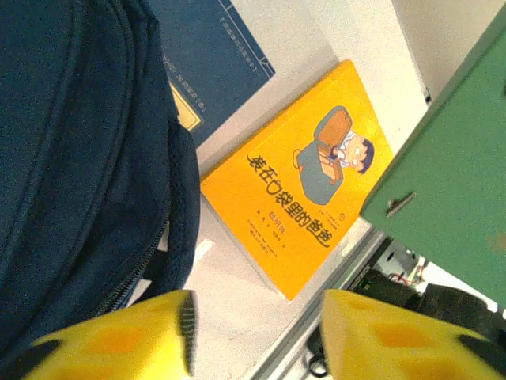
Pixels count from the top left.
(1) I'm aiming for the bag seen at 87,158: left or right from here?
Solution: left
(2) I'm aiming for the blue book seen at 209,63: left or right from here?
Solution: left
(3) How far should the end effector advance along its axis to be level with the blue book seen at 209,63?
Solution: about 20.1 cm
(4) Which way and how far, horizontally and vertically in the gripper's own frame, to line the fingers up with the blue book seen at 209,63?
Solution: left by 3.8 cm; up by 5.5 cm
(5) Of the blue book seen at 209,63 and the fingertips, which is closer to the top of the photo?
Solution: the blue book seen at 209,63
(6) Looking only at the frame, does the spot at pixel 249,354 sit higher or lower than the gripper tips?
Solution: lower
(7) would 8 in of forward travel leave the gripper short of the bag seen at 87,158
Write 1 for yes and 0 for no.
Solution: 0
